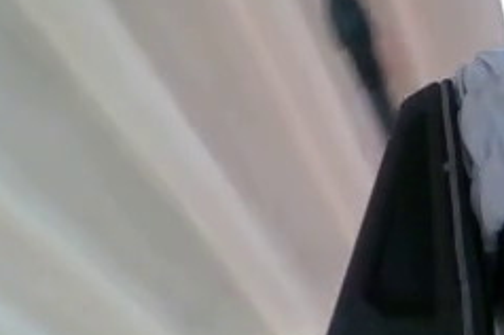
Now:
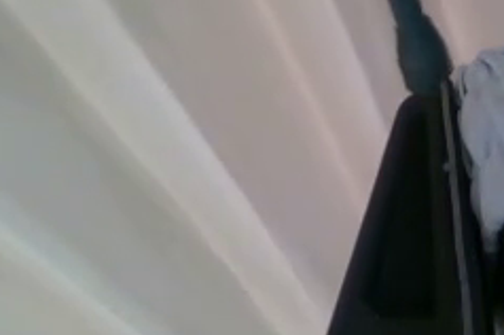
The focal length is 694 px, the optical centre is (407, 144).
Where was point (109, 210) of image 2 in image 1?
[98, 177]
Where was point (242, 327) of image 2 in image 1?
[221, 296]
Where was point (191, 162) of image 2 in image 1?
[170, 130]
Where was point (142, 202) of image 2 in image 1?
[128, 170]
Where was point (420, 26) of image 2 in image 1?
out of view
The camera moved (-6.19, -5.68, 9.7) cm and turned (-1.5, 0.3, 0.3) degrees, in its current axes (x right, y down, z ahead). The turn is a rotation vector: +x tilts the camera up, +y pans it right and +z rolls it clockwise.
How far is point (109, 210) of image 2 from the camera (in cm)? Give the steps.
In image 1: (98, 177)
Lens distortion: small
With the camera's turn undone = (98, 177) rotated by (1.5, -0.3, -0.3) degrees = (94, 160)
Disparity in y = 160 - 210 = -50 px
Pixels from centre = 160 - 144 = 16 px
Depth = (focal length · move down - pixels from centre · move ahead) / disparity = (694 · (-5.68) - 16 · 9.7) / (-50) = (-3941.92 - 155.2) / (-50) = -4097.12 / (-50) = 81.9 cm
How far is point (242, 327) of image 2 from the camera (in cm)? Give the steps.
In image 1: (221, 296)
Lens distortion: small
With the camera's turn undone = (221, 296) rotated by (1.5, -0.3, -0.3) degrees = (219, 278)
Disparity in y = 278 - 327 = -49 px
Pixels from centre = 278 - 144 = 134 px
Depth = (focal length · move down - pixels from centre · move ahead) / disparity = (694 · (-5.68) - 134 · 9.7) / (-49) = (-3941.92 - 1299.8) / (-49) = -5241.72 / (-49) = 107.0 cm
